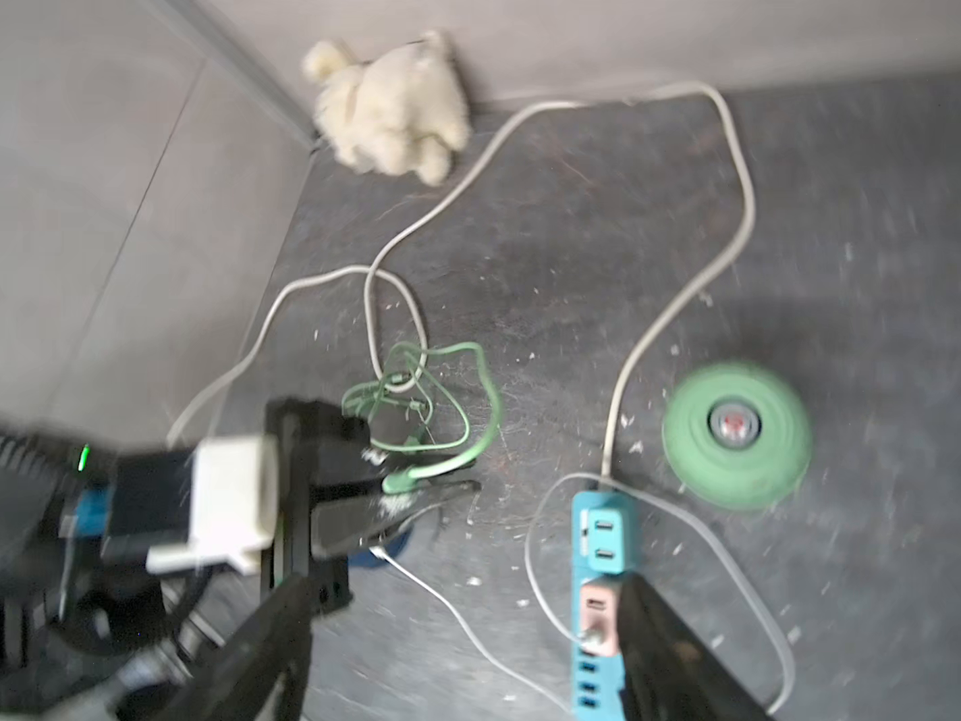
**Must the jaws be moved left so they line up with the blue power strip?**
No

**Tell me the distance from the viewpoint to the blue power strip. (in centimetres)**
34.0 cm

